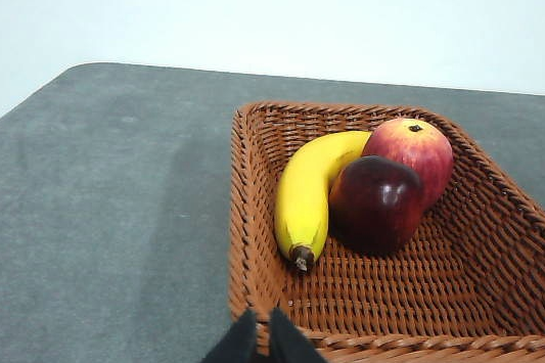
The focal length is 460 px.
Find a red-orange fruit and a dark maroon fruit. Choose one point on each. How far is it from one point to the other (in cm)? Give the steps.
Red-orange fruit: at (411, 149), depth: about 33.7 cm
Dark maroon fruit: at (375, 202), depth: about 30.1 cm
Gap across the image: about 5.2 cm
Depth gap = 33.7 - 30.1 = 3.6 cm
Straight-line distance = sqrt(gap across the image^2 + depth gap^2) = sqrt(5.2^2 + 3.6^2) = 6.3 cm
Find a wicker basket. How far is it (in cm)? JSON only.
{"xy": [501, 283], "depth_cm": 29.2}
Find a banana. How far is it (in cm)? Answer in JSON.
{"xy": [307, 191], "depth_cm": 32.0}
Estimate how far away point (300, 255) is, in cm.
27.9
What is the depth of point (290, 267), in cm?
30.8
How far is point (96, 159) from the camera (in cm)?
44.5
